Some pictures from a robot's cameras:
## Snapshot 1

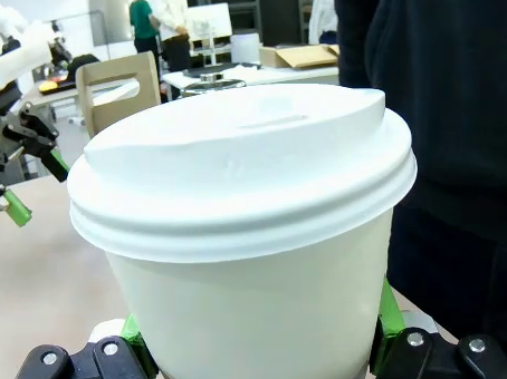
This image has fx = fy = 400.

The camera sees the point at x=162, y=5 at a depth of 3.81 m.
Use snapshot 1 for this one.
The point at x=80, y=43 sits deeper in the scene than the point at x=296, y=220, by 5.42 m.
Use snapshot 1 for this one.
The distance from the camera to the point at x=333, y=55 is 1.70 m.
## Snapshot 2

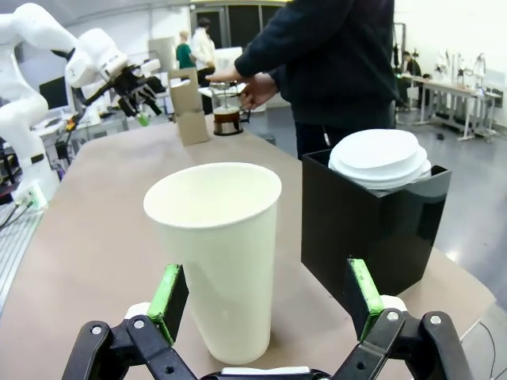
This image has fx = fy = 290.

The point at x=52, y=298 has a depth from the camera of 0.30 m.
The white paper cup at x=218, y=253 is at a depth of 0.16 m.
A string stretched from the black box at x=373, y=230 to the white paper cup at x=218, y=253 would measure 0.13 m.
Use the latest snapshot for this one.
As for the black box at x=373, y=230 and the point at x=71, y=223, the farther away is the point at x=71, y=223.
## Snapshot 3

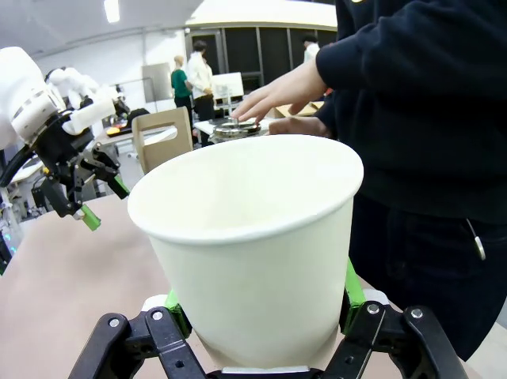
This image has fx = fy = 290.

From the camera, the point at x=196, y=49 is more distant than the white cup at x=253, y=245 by 3.90 m.
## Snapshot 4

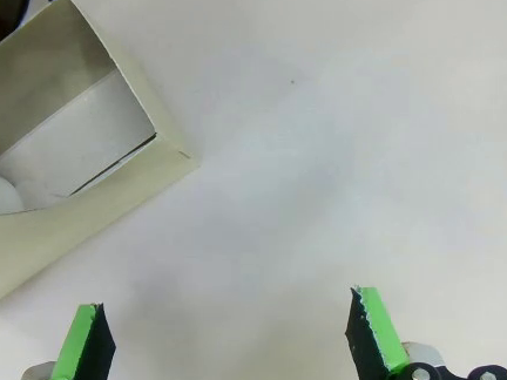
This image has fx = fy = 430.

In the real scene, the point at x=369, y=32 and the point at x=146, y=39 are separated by 0.14 m, point to point.
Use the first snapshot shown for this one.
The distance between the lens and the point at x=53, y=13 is 5.18 m.
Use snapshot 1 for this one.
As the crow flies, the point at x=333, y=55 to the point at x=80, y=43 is 5.06 m.
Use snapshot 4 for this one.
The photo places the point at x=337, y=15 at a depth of 0.25 m.
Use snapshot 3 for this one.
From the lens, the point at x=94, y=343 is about 0.08 m away.
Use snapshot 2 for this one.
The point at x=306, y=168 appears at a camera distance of 0.29 m.
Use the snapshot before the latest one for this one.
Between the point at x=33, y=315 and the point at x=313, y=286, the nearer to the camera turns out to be the point at x=313, y=286.
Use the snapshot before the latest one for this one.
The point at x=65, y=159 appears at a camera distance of 0.36 m.
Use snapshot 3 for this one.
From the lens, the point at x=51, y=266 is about 0.45 m away.
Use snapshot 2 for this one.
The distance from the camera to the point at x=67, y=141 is 2.00 m.
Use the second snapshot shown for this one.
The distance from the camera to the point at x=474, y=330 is 0.23 m.
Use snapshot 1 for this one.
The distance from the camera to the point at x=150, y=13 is 4.06 m.
